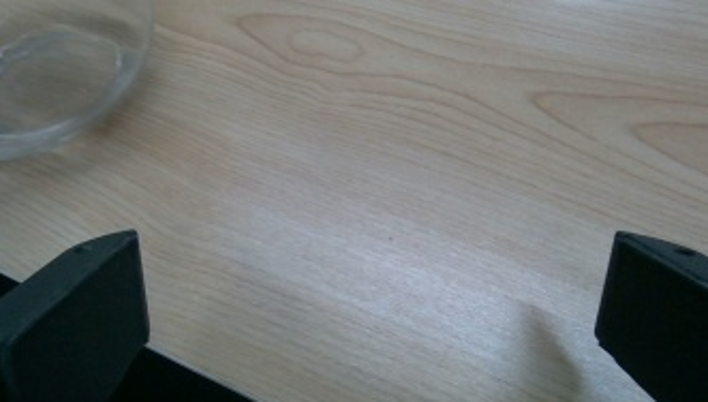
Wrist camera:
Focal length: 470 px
Q: Distance of the spot at [244, 366] from the lens? Roughly is fine. Answer in a sentence.
A: The spot at [244, 366] lies at roughly 103 millimeters from the camera.
Q: What is the distance between the camera and the spot at [448, 229]? Roughly is fine. Answer in a sentence.
A: From where the picture was taken, the spot at [448, 229] is about 120 millimeters away.
Q: Please estimate how far the spot at [97, 110] lies from the spot at [533, 180]. Roughly is fine. Answer in a sentence.
A: Measured in 3D, the distance from the spot at [97, 110] to the spot at [533, 180] is 121 millimeters.
Q: Distance, the spot at [244, 366] to the spot at [448, 229]? Roughly is fine. Answer in a sentence.
A: Going straight from the spot at [244, 366] to the spot at [448, 229] covers 60 millimeters.
Q: How much distance separates the camera from the spot at [148, 28]? Roughly is fine. Answer in a sentence.
A: The distance between the camera and the spot at [148, 28] comes out to 145 millimeters.
